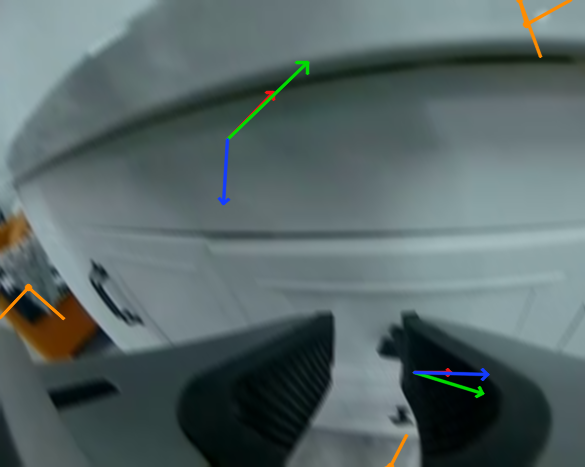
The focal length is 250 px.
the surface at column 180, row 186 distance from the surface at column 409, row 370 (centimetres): 18.5
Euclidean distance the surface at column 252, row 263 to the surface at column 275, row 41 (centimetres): 15.7
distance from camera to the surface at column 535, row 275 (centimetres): 11.5
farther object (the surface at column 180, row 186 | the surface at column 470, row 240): surface at column 180, row 186
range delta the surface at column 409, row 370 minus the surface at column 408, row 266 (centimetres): -5.2
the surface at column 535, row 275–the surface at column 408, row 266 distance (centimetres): 8.8
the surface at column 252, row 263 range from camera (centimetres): 20.2
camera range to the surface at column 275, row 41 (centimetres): 7.6
